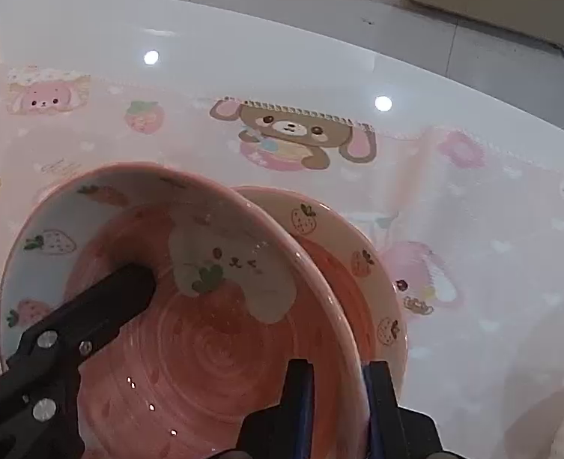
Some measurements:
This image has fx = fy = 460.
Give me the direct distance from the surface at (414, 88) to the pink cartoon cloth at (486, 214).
8.8 centimetres

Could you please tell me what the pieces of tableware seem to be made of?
They seem to be made of glazed ceramic.

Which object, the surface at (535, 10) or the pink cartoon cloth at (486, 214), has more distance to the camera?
the surface at (535, 10)

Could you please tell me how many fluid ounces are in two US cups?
Two US cups hold 16 US fluid ounces.

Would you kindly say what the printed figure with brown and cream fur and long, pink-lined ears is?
A cartoon animal

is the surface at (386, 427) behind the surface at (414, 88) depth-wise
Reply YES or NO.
NO

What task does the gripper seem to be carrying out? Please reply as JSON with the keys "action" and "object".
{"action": "holding one above or beside another, possibly to stack or unstack them", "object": "bowl"}

